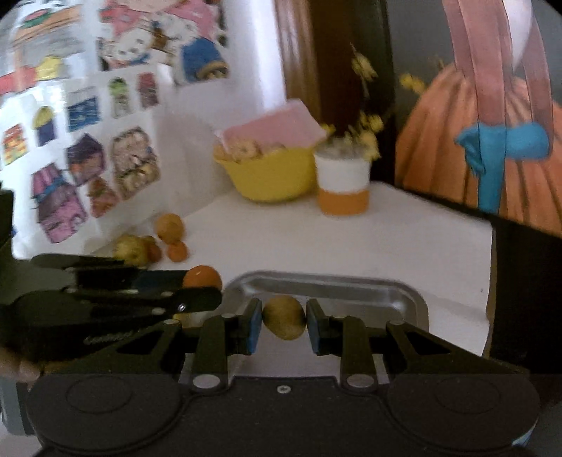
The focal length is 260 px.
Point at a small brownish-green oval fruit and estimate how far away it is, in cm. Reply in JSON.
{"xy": [285, 316], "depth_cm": 12.0}
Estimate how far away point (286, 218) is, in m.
0.41
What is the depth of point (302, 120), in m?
0.41
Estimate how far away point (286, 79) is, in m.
0.46
